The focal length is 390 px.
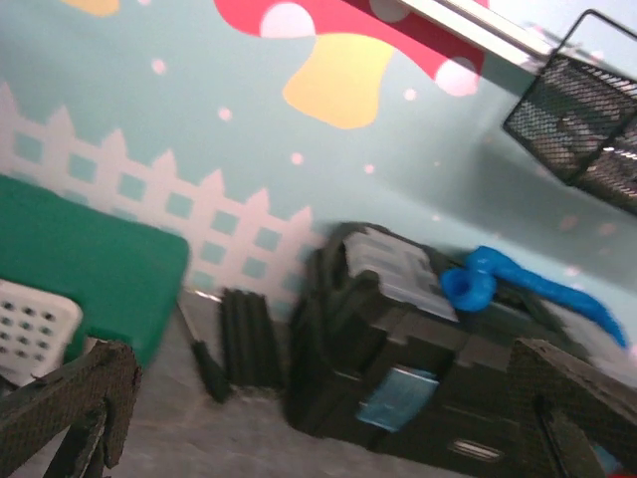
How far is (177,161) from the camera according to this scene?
0.470 meters

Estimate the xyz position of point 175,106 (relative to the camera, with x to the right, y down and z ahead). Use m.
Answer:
(-0.170, -0.156, 0.440)

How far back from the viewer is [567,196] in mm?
510

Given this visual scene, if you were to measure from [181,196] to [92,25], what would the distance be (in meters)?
0.201

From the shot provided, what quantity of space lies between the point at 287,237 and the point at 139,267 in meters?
0.185

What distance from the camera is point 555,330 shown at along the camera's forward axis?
0.444 meters

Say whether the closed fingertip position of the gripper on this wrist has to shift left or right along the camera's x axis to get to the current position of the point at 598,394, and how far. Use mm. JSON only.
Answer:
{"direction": "right", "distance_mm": 48}

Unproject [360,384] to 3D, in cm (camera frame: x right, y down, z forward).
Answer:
(3.2, 12.7, 34.8)

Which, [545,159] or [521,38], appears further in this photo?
[521,38]

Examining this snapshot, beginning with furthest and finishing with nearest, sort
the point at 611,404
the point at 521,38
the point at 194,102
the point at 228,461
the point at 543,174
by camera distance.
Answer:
the point at 543,174 > the point at 194,102 > the point at 521,38 > the point at 228,461 > the point at 611,404

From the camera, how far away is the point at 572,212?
0.522 metres

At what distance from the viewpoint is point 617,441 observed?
61 millimetres

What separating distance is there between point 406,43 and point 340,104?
0.095 m

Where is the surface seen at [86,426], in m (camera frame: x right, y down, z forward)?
(-0.052, 0.040, 0.083)

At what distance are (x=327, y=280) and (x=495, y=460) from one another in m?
0.281

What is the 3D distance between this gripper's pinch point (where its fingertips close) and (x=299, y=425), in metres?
0.347

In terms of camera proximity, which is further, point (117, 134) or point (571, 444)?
point (117, 134)

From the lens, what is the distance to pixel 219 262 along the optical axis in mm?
539

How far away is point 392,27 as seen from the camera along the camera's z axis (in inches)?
16.30

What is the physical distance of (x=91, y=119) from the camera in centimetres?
44.3

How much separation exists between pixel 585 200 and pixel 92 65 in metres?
0.626

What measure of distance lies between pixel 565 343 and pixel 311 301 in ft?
0.945

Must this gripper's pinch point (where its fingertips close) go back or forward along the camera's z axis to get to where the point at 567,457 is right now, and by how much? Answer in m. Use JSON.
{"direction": "back", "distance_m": 0.018}

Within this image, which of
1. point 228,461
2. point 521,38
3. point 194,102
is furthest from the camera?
point 194,102

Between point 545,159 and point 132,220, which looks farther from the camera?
point 132,220

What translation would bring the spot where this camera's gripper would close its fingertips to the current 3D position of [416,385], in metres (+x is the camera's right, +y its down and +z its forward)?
(0.082, 0.095, 0.254)

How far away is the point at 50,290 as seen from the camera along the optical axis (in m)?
0.355
